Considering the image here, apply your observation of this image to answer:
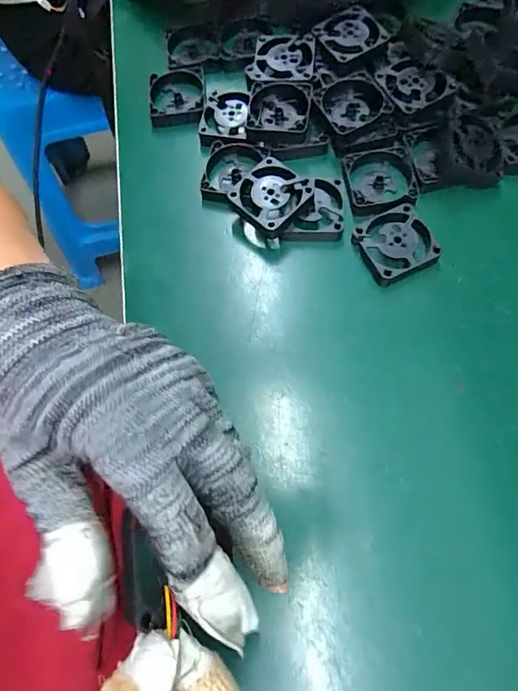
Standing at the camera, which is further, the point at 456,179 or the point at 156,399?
the point at 456,179

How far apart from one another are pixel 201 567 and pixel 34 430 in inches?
2.81

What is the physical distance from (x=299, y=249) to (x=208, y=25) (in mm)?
200

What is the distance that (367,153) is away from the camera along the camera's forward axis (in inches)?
11.76

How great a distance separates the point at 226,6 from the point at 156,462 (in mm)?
348

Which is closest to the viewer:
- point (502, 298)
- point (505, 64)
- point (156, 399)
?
point (156, 399)

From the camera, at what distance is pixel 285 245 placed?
295mm

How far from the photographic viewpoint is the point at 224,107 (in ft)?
1.04

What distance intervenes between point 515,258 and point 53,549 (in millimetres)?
284

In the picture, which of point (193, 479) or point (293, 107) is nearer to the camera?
point (193, 479)

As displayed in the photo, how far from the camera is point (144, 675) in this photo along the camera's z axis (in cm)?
14.1

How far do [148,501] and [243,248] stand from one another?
19.3 cm

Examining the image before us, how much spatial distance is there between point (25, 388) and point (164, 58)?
297 millimetres

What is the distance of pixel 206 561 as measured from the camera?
150 mm

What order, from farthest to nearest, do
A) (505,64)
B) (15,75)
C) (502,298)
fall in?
(15,75) > (505,64) > (502,298)

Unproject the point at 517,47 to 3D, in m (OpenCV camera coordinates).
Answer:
(0.164, -0.190, 0.304)

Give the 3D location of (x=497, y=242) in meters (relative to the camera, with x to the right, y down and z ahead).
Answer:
(0.142, -0.062, 0.284)

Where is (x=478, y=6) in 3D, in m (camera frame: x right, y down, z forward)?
(0.153, -0.239, 0.334)

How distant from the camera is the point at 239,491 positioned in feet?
0.52

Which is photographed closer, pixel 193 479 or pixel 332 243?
pixel 193 479

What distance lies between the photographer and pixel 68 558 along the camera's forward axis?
0.15 metres

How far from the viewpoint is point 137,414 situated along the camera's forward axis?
0.470ft

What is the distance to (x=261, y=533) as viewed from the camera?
16.3 cm
